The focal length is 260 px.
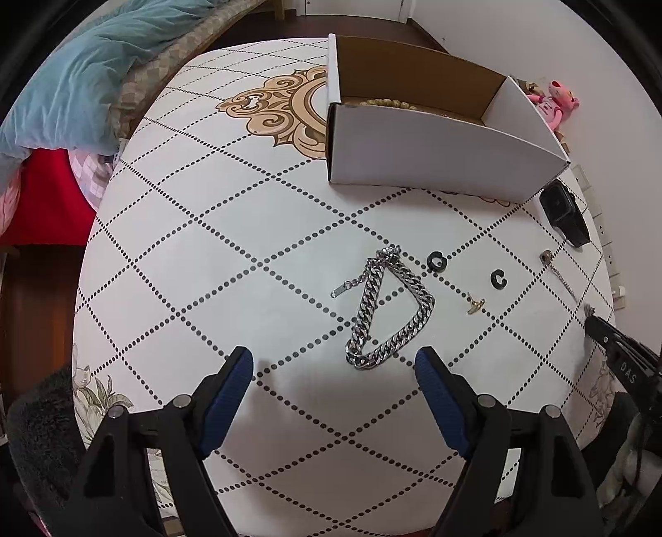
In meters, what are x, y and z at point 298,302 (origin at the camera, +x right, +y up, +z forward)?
(-0.020, -0.013, 0.147)

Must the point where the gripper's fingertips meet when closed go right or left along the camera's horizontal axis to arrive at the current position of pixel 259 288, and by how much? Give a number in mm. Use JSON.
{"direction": "left", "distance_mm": 44}

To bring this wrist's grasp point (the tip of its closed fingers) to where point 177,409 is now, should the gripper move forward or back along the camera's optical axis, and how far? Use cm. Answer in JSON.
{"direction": "back", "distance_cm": 6.4}

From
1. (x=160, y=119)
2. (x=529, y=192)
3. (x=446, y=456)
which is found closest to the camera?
(x=446, y=456)

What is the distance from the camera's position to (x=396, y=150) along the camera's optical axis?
0.443ft

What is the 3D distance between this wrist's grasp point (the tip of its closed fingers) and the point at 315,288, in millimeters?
37

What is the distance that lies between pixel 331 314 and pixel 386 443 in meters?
0.086

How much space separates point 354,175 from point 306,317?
0.322ft

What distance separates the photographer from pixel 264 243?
156 mm

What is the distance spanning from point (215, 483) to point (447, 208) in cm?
25.3

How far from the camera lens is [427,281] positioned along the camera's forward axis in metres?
0.155

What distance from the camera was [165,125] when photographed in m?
0.188

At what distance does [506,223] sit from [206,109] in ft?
1.001

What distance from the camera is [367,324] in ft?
0.474

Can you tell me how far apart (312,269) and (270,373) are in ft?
0.219

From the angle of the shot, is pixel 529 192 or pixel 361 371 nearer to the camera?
pixel 361 371

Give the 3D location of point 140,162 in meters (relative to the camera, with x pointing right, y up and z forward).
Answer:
(-0.187, 0.115, 0.173)

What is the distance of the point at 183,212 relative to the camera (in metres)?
0.160

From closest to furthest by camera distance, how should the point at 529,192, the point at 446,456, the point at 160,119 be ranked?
the point at 446,456 → the point at 529,192 → the point at 160,119

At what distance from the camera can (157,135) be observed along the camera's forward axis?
0.604ft

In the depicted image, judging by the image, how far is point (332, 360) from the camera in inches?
5.49

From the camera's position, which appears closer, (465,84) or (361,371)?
(361,371)

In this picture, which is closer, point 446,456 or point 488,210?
point 446,456

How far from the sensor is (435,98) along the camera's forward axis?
0.193 m

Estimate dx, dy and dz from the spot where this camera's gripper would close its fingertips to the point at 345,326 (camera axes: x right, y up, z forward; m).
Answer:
(0.008, 0.008, 0.014)

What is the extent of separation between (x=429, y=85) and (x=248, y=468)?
34.2 cm

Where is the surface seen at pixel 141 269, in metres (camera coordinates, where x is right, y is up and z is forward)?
(-0.140, 0.009, 0.147)
